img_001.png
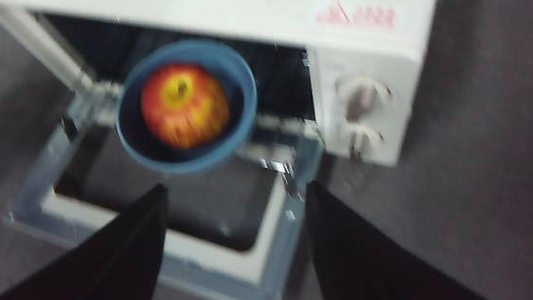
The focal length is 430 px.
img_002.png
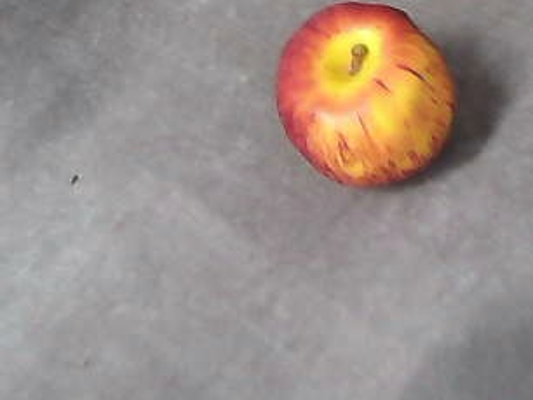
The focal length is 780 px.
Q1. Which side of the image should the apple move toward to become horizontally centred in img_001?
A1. right

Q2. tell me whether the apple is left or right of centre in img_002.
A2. right

